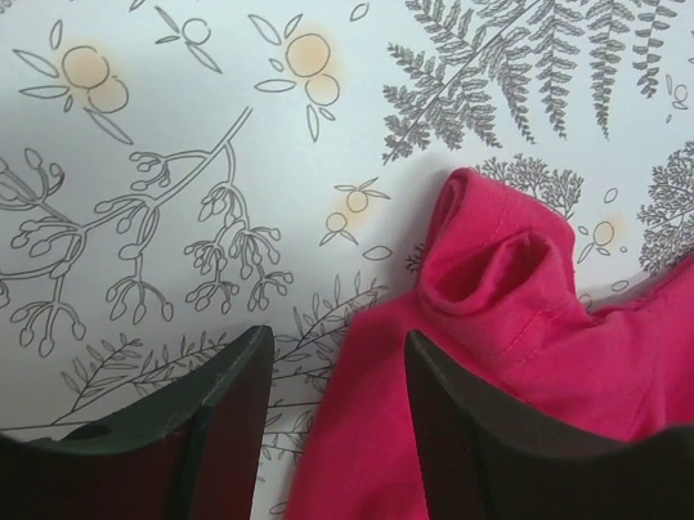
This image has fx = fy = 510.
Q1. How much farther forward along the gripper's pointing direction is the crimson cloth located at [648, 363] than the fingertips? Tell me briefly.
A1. That'd be 0.7 cm.

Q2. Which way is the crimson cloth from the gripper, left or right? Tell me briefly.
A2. Right, as far as I can tell.

